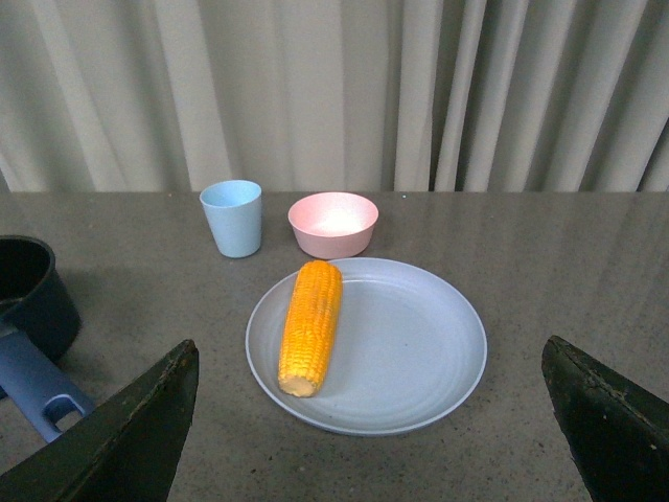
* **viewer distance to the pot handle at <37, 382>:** 10.8 in
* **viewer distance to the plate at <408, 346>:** 16.1 in
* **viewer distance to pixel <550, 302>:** 18.5 in
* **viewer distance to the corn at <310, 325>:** 14.8 in
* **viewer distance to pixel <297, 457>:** 12.6 in
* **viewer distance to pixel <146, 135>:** 26.9 in
